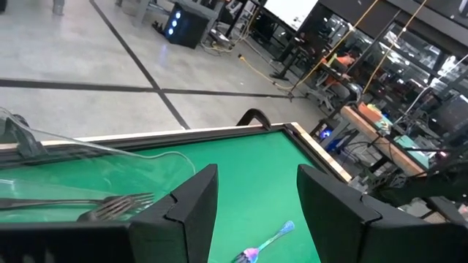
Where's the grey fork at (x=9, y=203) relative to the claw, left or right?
left

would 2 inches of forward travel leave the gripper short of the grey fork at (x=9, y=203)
yes

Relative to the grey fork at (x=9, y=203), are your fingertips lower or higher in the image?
higher

